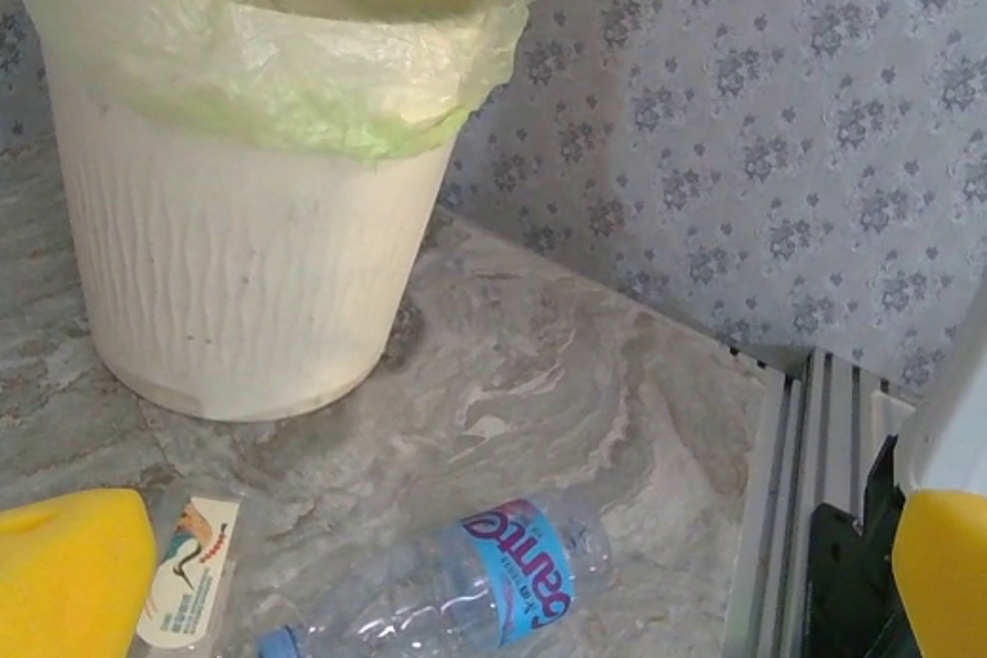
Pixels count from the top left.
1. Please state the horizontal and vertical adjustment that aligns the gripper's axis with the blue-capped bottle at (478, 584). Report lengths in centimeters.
Left by 2.1 centimeters, down by 26.0 centimeters.
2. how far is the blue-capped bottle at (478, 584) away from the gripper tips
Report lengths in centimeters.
33.6 centimeters.
